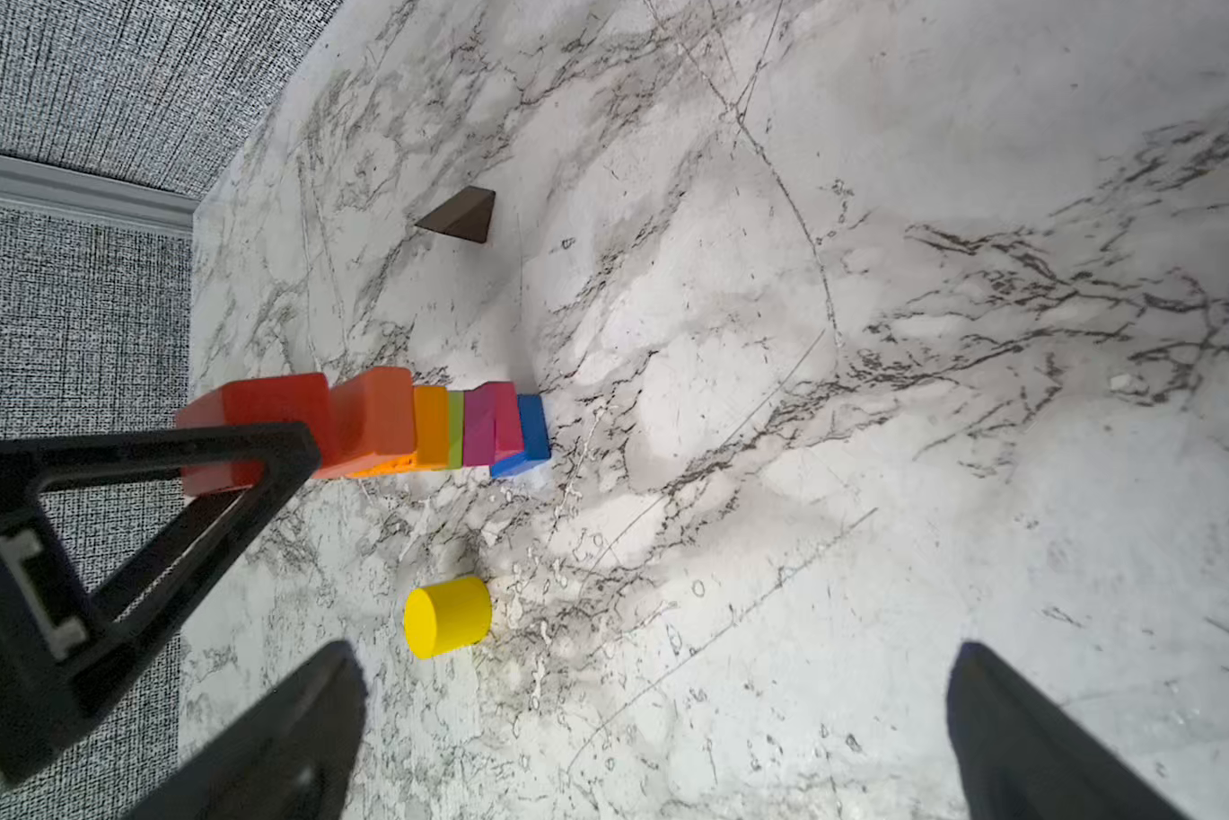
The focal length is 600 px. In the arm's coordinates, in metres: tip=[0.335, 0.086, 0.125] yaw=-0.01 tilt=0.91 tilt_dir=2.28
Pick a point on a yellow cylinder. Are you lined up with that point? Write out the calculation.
Yellow cylinder: pixel (445, 609)
Where the gripper would land if lowered straight down: (895, 567)
Offset right in the picture ~ -0.205 m
Offset up in the picture ~ -0.037 m
Picture right, in the arm's axes = (cos(yaw), sin(yaw)) = (cos(-0.01), sin(-0.01)) = (1.000, -0.010)
Picture up, in the arm's axes = (-sin(yaw), cos(yaw)) = (0.010, 1.000)
Move = offset right * picture right + offset up * picture up = -0.205 * (1.000, -0.010) + (-0.037) * (0.010, 1.000) = (-0.205, -0.035) m
Goal = tip + move = (0.335, 0.086) + (-0.205, -0.035) = (0.130, 0.051) m
Length of the move = sqrt((-0.205)**2 + (-0.035)**2) = 0.208 m
Lined up (within 0.02 m)? 0.208 >= 0.02, so no
